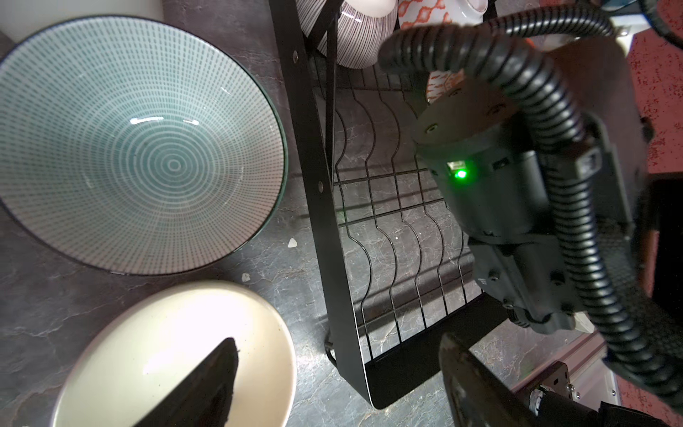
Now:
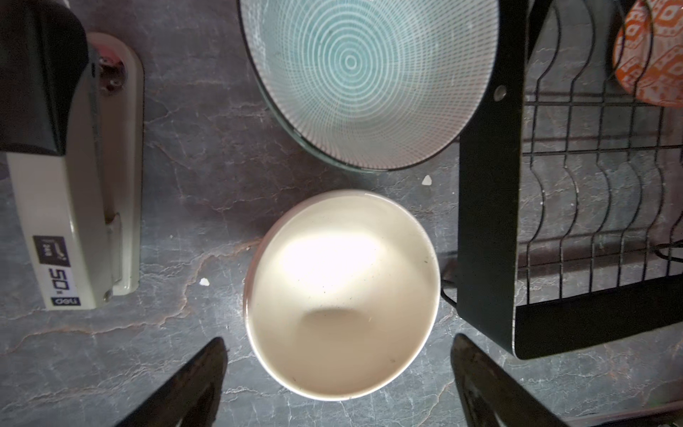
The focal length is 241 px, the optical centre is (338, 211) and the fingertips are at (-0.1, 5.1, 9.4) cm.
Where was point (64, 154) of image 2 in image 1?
out of view
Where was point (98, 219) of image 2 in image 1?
out of view
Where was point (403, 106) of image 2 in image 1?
[232, 195]
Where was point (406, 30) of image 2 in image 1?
[222, 134]
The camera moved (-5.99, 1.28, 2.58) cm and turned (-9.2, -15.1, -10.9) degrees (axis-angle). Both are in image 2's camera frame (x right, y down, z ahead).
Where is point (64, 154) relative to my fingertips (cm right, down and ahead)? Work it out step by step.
Same point in image 1: out of view, so can't triangulate
Estimated depth ≈ 11.3 cm
Right of the camera ≈ -12.9 cm
Down from the camera ≈ -2.5 cm
Offset = (right, down, depth) - fingertips = (-12.9, -2.5, 11.3) - (-0.1, 5.1, 9.4) = (-12.8, -7.6, 1.9) cm
Between the fingers? no
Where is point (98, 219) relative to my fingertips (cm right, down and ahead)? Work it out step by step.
Same point in image 1: out of view, so can't triangulate
Estimated depth ≈ 13.6 cm
Right of the camera = (x - centre x) · depth / focal length = (98 - 338) · 13.6 / 241 = -13.5 cm
Down from the camera = (y - centre y) · depth / focal length = (219 - 211) · 13.6 / 241 = 0.5 cm
Offset = (right, down, depth) - fingertips = (-13.5, 0.5, 13.6) - (-0.1, 5.1, 9.4) = (-13.4, -4.6, 4.2) cm
Between the fingers? no
